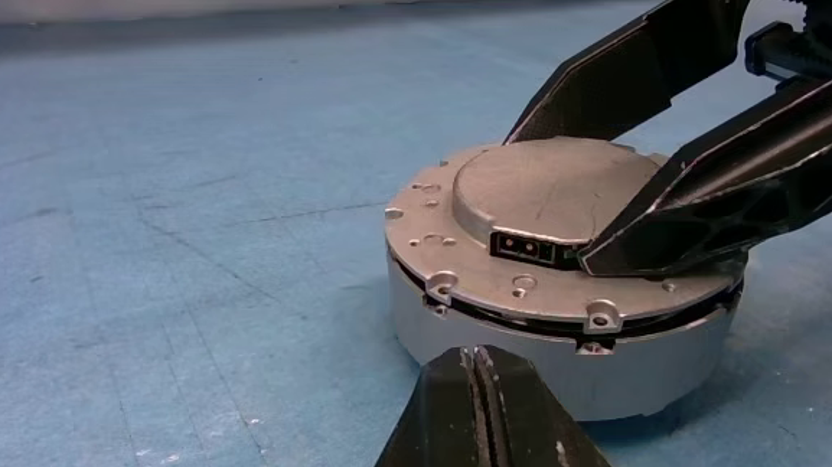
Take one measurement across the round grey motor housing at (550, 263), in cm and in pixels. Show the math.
True size ≈ 8.7 cm
Edges: (388, 206), (728, 326)
Apparent size = √((728 - 388)² + (326 - 206)²) = 361 px
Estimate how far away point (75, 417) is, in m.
0.137
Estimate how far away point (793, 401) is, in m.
0.151
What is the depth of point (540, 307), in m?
0.118
